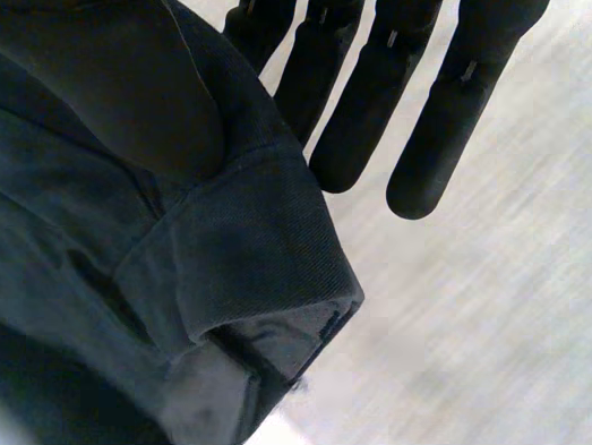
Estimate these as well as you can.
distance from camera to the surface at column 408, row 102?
0.520 m.
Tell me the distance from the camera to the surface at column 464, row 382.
0.488 m.
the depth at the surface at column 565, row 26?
0.490 m.
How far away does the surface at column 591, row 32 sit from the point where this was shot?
0.484 m.
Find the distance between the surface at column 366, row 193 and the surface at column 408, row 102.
0.116 m.
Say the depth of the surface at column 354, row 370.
0.514 m.
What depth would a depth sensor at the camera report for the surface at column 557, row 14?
0.492 m.
